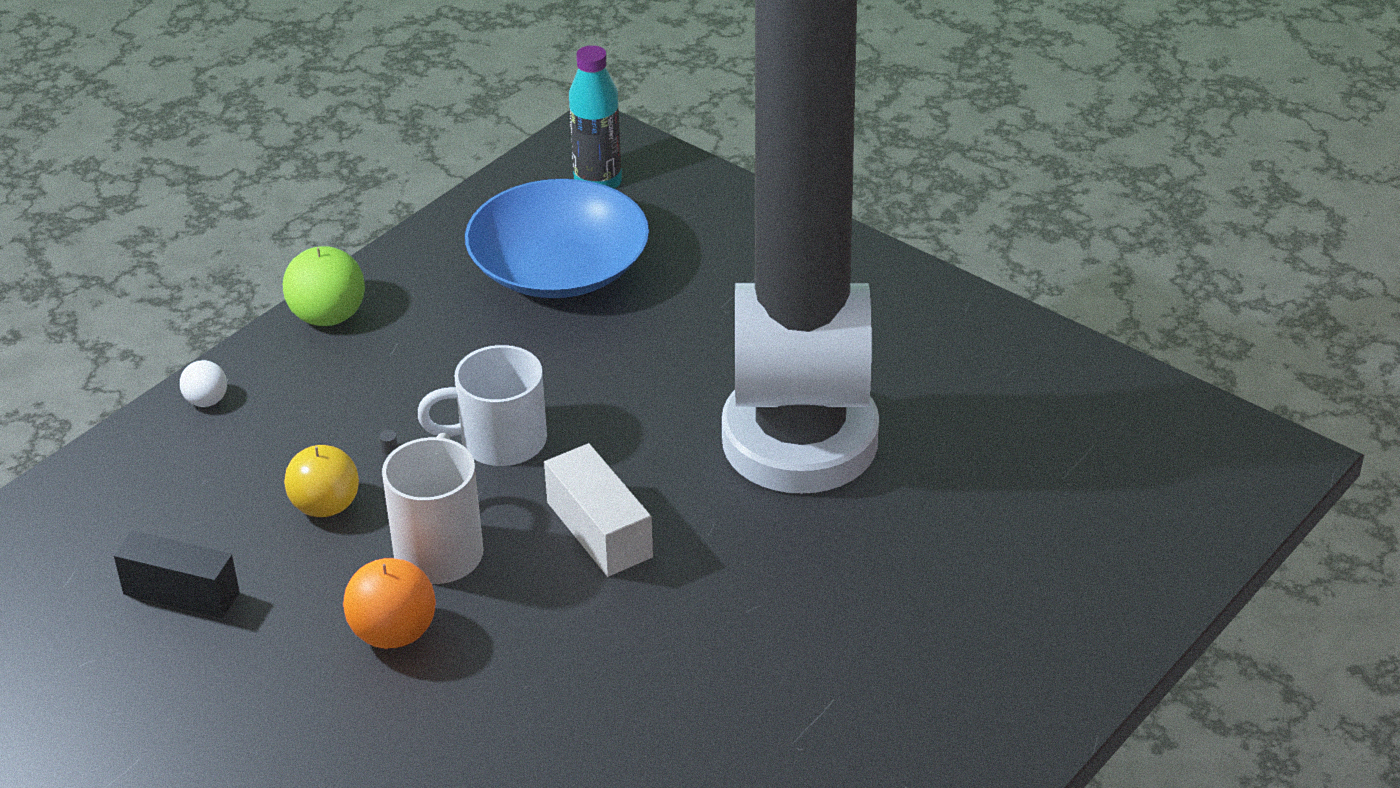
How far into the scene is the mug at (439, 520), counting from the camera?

Its depth is about 1.95m.

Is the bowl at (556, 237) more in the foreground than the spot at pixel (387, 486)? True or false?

false

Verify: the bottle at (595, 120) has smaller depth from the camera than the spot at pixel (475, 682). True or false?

false

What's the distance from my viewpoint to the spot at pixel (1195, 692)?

Somewhere near 2.81m.

